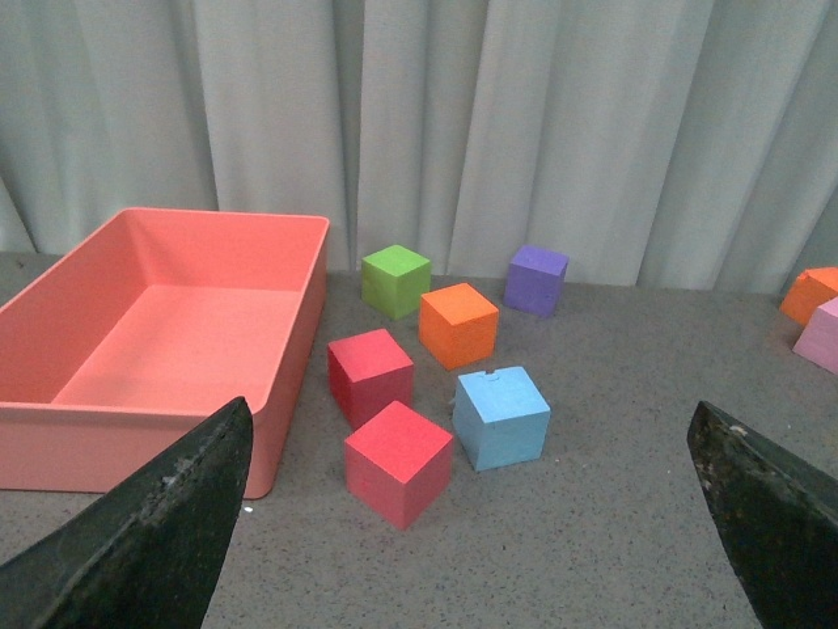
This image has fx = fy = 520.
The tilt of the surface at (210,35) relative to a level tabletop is 89 deg.
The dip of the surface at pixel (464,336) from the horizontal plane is 90 deg.
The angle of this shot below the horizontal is 33 deg.
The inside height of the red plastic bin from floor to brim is 3.9 in.
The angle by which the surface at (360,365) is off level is 1 deg.
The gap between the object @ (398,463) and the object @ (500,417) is 1.2 in.
